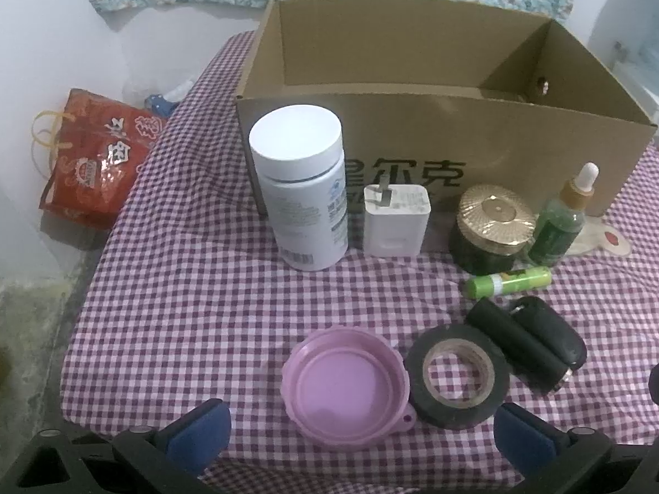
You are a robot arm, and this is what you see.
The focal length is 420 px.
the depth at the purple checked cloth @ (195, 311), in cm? Depth: 27.3 centimetres.
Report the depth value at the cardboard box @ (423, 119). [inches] I'd say 9.5 inches.
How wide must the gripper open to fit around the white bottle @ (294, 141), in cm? About 4.8 centimetres.
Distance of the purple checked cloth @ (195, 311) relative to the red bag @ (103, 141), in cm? Roughly 64.0 centimetres.
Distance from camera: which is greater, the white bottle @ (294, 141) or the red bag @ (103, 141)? The red bag is deeper.
